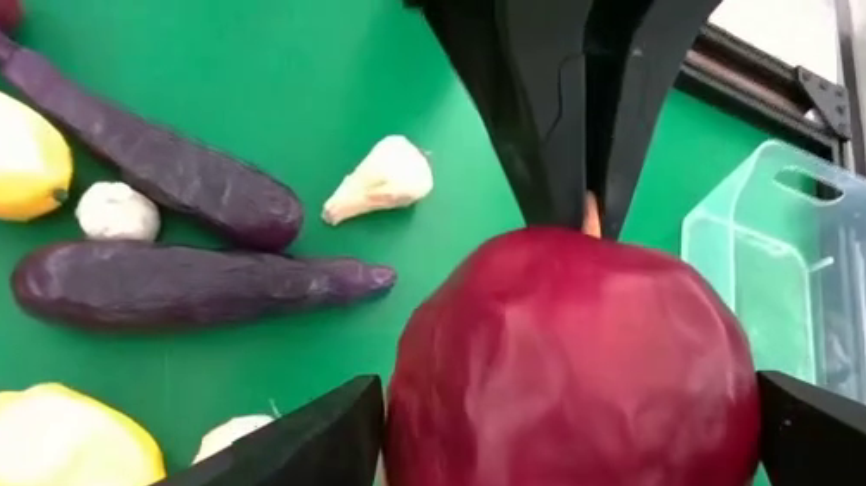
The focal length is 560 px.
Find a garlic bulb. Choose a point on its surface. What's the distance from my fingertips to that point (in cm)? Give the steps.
Where the fingertips would meet: pixel (557, 404), depth ≈ 10.9 cm
Garlic bulb: pixel (389, 181), depth ≈ 32.6 cm
Ahead = object depth − fingertip depth = 32.6 − 10.9 = 21.7 cm
Right of the fingertips ≈ -7.7 cm
Down from the fingertips ≈ -9.3 cm
Distance = √(ahead² + right² + down²) = √(21.7² + (-7.7)² + (-9.3)²) = 24.8 cm
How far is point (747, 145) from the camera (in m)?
0.510
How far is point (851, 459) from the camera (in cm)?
7.7
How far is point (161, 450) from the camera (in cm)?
26.4
